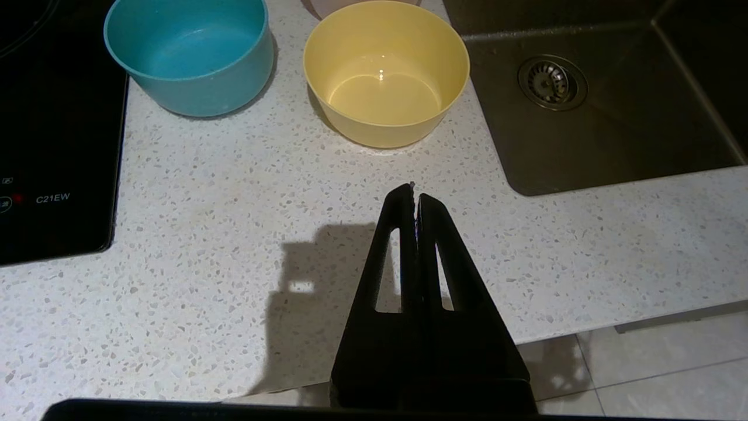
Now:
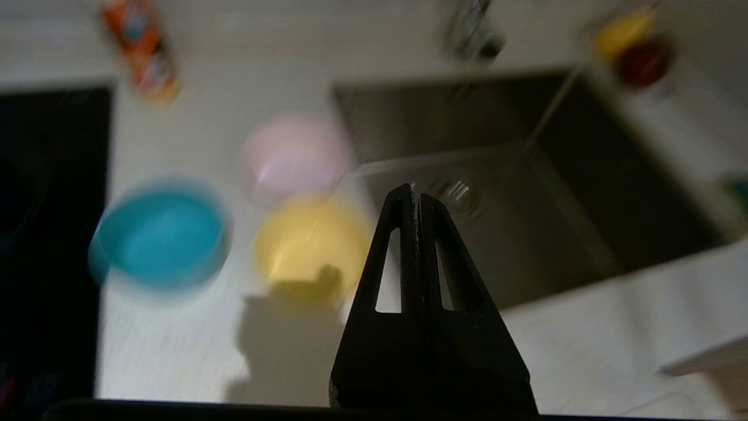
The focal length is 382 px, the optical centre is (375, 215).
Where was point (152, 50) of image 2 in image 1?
out of view
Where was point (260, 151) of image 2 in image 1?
out of view
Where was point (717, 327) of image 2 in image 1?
out of view
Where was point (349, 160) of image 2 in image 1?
out of view
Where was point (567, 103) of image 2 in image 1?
out of view
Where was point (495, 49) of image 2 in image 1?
out of view
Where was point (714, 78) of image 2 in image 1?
out of view
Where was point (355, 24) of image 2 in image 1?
out of view
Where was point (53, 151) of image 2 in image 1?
out of view
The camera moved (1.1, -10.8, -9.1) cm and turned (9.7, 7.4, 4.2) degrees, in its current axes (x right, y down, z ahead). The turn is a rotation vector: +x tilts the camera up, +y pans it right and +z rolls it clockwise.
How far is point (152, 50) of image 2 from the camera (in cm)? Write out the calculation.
In image 1: out of view, so can't triangulate
Depth ≈ 46.5 cm
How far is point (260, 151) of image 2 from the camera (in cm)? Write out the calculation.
In image 1: out of view, so can't triangulate
Depth ≈ 48.2 cm
